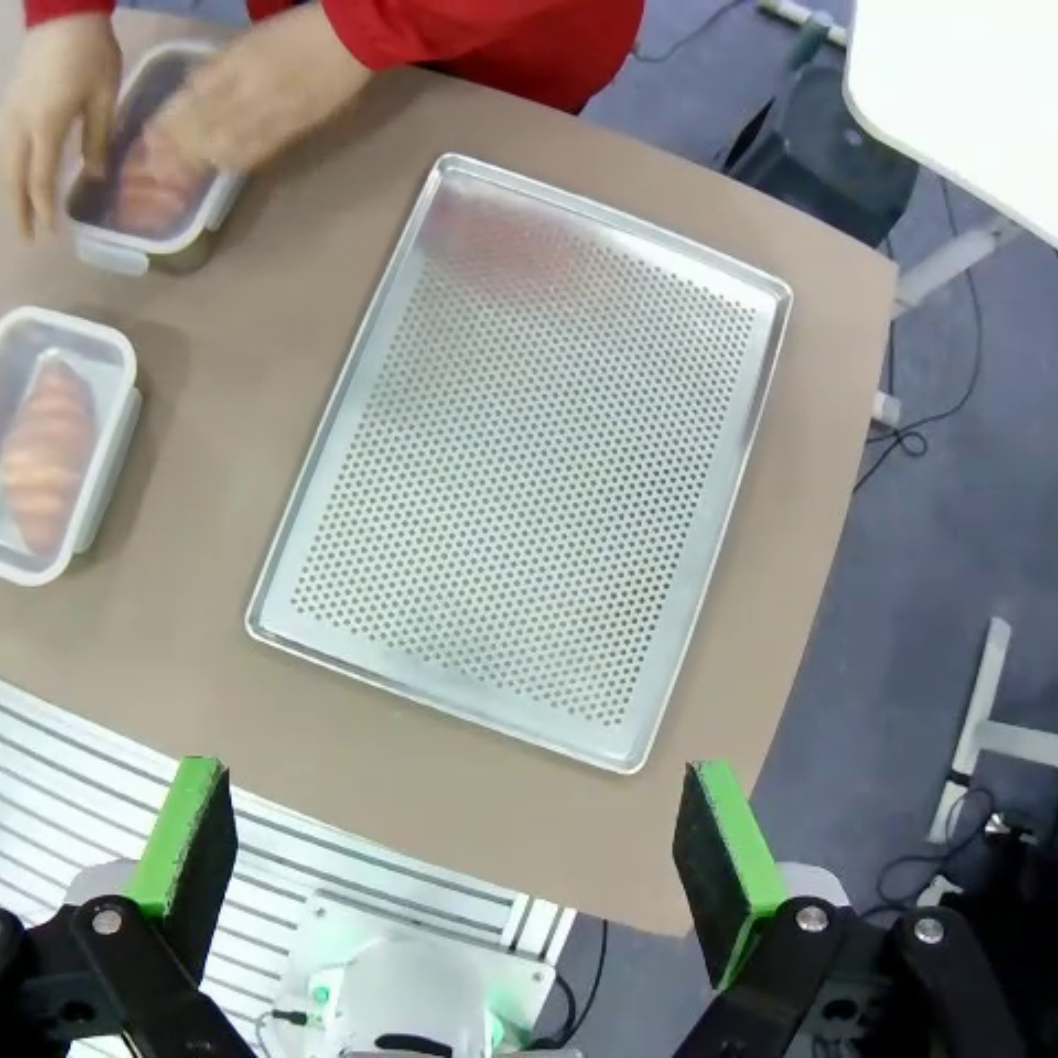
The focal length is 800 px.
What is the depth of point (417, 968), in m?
0.622
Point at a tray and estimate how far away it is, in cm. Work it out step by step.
Pixel: (525, 452)
Opposite edges: (335, 389), (724, 533)
Size in pixels = √((724 − 335)² + (533 − 389)²) = 415 px
True size ≈ 31.0 cm
Distance = focal length × true size ÷ size in pixels = 800 × 31.0 ÷ 415 = 59.8 cm
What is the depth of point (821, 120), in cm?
111.0
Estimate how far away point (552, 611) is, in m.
0.573
